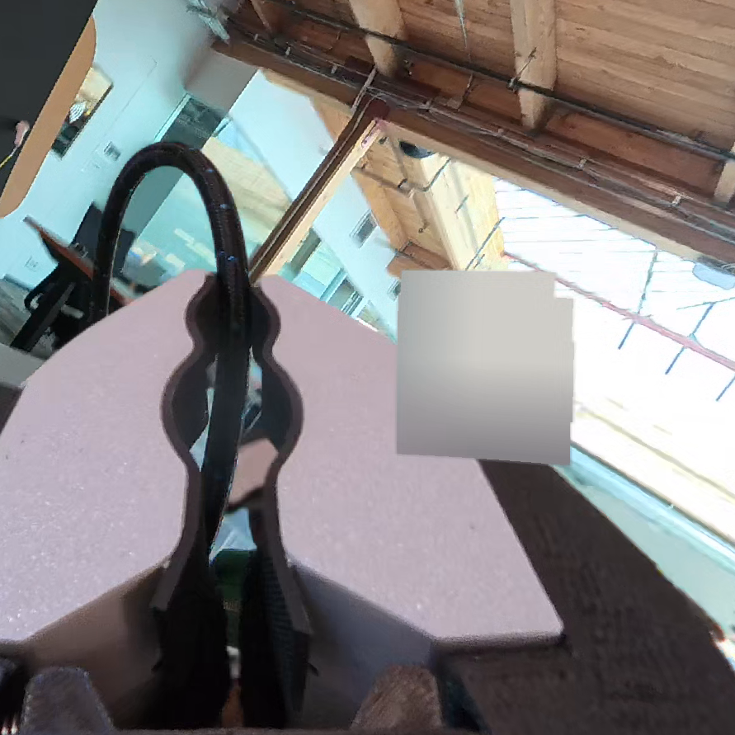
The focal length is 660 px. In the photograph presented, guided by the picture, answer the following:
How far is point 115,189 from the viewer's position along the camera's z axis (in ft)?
0.48

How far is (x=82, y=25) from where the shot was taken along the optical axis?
57.3 centimetres

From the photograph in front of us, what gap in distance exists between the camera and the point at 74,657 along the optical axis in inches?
2.42

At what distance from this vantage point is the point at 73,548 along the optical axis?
68 mm

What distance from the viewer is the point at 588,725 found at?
6.3 centimetres

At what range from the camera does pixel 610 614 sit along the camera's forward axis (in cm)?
7.3

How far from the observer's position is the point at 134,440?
8.2 centimetres

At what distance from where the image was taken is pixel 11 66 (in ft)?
1.68
